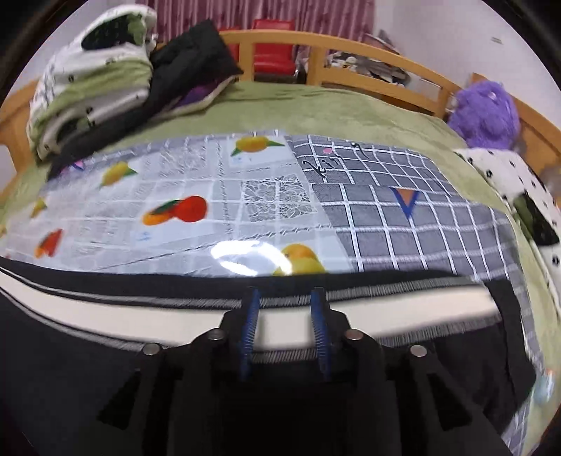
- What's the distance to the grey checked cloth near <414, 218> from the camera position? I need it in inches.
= 9.6
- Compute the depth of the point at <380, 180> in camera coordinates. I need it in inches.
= 12.1
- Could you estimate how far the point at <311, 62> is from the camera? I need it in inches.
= 25.1
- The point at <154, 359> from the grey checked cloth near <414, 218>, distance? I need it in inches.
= 11.6
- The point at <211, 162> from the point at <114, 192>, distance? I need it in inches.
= 6.4
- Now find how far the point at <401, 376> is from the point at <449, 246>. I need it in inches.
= 9.2
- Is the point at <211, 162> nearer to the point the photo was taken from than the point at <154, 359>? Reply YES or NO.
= NO.
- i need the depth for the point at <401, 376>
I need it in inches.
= 2.5
